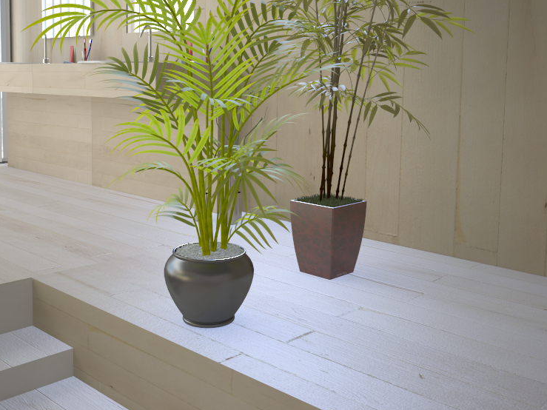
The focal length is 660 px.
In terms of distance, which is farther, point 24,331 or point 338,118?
point 338,118

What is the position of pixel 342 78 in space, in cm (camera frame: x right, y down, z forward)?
(31, -58, 295)

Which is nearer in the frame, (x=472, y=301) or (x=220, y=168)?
(x=220, y=168)

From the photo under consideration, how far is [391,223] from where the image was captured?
9.45ft

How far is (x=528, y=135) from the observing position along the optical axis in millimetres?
2414

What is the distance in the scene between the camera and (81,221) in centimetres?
321

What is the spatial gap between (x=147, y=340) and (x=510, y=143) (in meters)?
1.51

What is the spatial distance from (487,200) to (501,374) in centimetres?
105

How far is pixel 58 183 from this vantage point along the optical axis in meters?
4.30

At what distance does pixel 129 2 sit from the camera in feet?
5.75

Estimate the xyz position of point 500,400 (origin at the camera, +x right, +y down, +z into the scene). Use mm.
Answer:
(504, 432, 1506)

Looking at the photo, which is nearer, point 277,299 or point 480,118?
point 277,299

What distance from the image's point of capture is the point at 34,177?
453cm

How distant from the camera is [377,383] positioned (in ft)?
5.17

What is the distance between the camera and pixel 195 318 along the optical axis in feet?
6.12

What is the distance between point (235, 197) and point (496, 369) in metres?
0.83

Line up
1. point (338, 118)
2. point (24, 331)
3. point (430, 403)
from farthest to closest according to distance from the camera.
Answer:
point (338, 118)
point (24, 331)
point (430, 403)

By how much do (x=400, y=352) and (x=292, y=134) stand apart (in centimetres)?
164

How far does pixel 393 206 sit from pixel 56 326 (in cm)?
145

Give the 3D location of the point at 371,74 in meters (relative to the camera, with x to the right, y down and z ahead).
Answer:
(0.38, -0.51, 2.53)

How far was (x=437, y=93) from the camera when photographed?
2.64m

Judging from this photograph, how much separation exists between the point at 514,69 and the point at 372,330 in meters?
1.18

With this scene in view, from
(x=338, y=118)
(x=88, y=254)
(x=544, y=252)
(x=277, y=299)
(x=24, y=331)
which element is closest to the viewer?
(x=277, y=299)
